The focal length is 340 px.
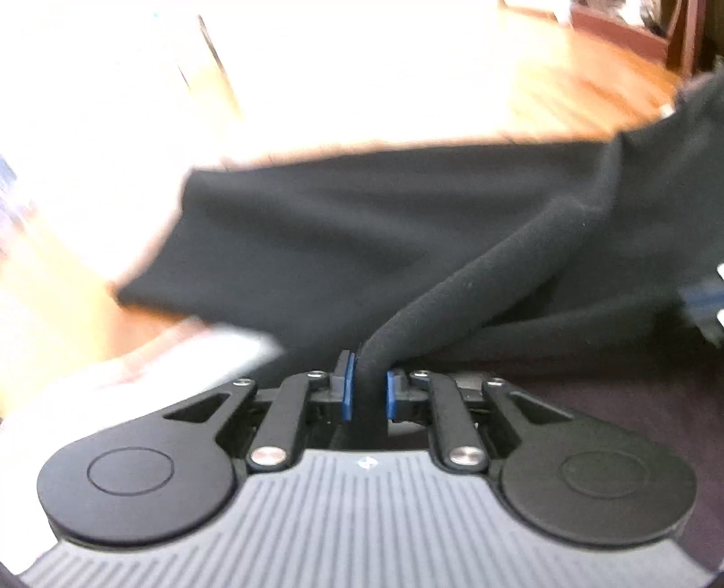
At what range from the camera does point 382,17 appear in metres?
0.94

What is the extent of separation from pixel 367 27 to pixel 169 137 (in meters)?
0.79

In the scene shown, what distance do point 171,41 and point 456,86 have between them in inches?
41.92

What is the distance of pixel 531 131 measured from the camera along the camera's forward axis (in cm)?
36.7

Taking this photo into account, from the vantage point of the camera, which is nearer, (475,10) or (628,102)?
(628,102)

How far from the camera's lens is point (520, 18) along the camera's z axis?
834 millimetres

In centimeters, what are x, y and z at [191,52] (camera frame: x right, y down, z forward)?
(-63.7, -85.7, 87.8)

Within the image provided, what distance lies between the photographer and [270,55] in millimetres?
936

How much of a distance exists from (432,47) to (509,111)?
410 mm

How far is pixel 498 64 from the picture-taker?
534mm

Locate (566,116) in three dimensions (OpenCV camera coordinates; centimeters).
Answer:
(28.6, -24.8, 38.0)

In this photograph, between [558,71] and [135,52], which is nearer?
[558,71]

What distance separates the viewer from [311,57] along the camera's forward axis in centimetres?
78.1

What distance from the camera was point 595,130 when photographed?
1.149ft

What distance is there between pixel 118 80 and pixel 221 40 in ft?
1.47

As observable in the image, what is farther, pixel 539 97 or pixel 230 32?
pixel 230 32

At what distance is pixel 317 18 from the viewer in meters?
0.89
